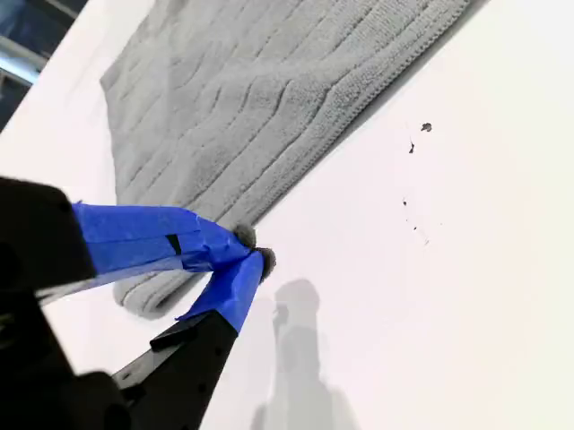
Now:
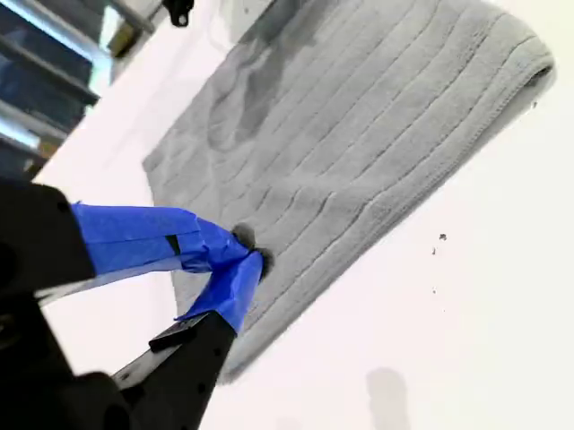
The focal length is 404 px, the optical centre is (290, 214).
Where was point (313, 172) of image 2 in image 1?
[273, 59]
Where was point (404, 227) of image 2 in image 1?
[379, 118]
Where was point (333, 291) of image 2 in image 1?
[284, 208]
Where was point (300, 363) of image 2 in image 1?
hidden
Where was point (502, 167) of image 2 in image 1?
[521, 17]
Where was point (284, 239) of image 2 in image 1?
[234, 148]
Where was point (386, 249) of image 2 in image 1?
[352, 150]
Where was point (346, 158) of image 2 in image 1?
[314, 35]
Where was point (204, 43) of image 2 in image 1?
out of view
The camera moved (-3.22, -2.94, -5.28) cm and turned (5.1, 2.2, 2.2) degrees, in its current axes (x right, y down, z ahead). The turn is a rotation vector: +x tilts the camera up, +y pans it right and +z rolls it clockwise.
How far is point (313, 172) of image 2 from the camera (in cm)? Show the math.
In image 1: (273, 59)
Lens distortion: small
With the camera's turn undone = (273, 59) rotated by (-5.1, -2.2, -2.2) degrees = (253, 100)
Parallax in y = 100 - 172 = -72 px
Pixels from centre = 100 - 214 = -114 px
Depth = (focal length * move down - pixels from centre * move ahead) / parallax = (404 * (-2.94) - (-114) * (-5.28)) / (-72) = (-1187.76 - 601.92) / (-72) = -1789.68 / (-72) = 24.9 cm
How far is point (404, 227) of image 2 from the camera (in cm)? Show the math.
In image 1: (379, 118)
Lens distortion: small
With the camera's turn undone = (379, 118) rotated by (-5.1, -2.2, -2.2) degrees = (359, 153)
Parallax in y = 153 - 227 = -74 px
Pixels from centre = 153 - 214 = -61 px
Depth = (focal length * move down - pixels from centre * move ahead) / parallax = (404 * (-2.94) - (-61) * (-5.28)) / (-74) = (-1187.76 - 322.08) / (-74) = -1509.84 / (-74) = 20.4 cm
